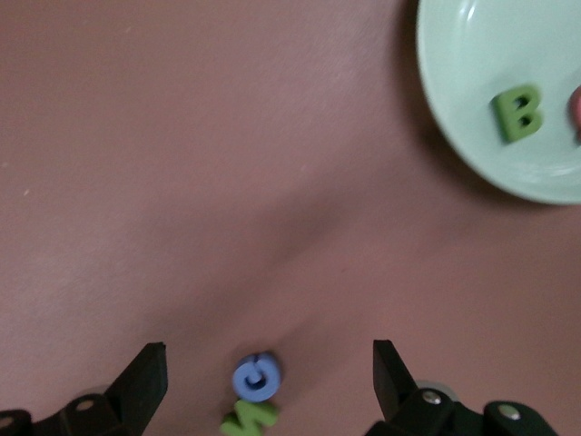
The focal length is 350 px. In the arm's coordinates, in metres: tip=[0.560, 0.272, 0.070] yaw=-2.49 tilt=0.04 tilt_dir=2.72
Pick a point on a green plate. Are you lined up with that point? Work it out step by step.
Green plate: pixel (481, 47)
Spot straight below the gripper: (273, 290)
Error right in the picture ≈ 0.132 m
Error up in the picture ≈ 0.155 m
Picture right, in the arm's axes = (cos(yaw), sin(yaw)) = (cos(-2.49), sin(-2.49)) = (-0.795, -0.606)
Picture up, in the arm's axes = (-sin(yaw), cos(yaw)) = (0.606, -0.795)
Move = error right × picture right + error up × picture up = 0.132 × (-0.795, -0.606) + 0.155 × (0.606, -0.795) = (-0.011, -0.203) m
Goal = tip + move = (0.560, 0.272) + (-0.011, -0.203) = (0.549, 0.069) m
Length of the move = √((-0.011)² + (-0.203)²) = 0.203 m
Lined up (within 0.02 m)? 0.203 ≥ 0.02, so no
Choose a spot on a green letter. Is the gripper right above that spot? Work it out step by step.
Green letter: pixel (515, 104)
Spot straight below the gripper: (273, 290)
Error right in the picture ≈ 0.154 m
Error up in the picture ≈ 0.120 m
Picture right, in the arm's axes = (cos(yaw), sin(yaw)) = (cos(-2.49), sin(-2.49)) = (-0.795, -0.606)
Picture up, in the arm's axes = (-sin(yaw), cos(yaw)) = (0.606, -0.795)
Move = error right × picture right + error up × picture up = 0.154 × (-0.795, -0.606) + 0.120 × (0.606, -0.795) = (-0.050, -0.189) m
Goal = tip + move = (0.560, 0.272) + (-0.050, -0.189) = (0.510, 0.083) m
Length of the move = √((-0.050)² + (-0.189)²) = 0.196 m
Lined up (within 0.02 m)? 0.196 ≥ 0.02, so no
